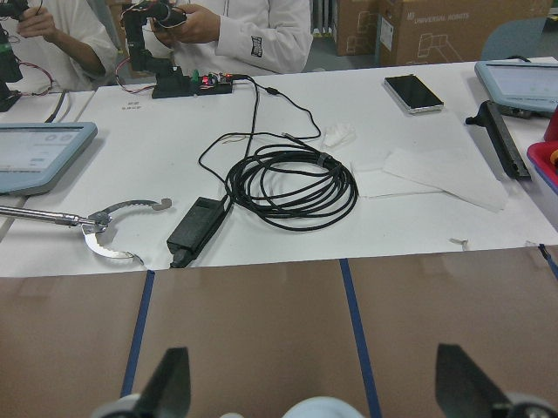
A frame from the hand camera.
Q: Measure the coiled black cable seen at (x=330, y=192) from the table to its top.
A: 2.0 centimeters
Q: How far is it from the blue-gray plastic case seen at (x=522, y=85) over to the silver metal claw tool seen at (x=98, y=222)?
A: 88.8 centimeters
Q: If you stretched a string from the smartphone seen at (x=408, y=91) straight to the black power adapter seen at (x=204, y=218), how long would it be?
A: 57.5 centimeters
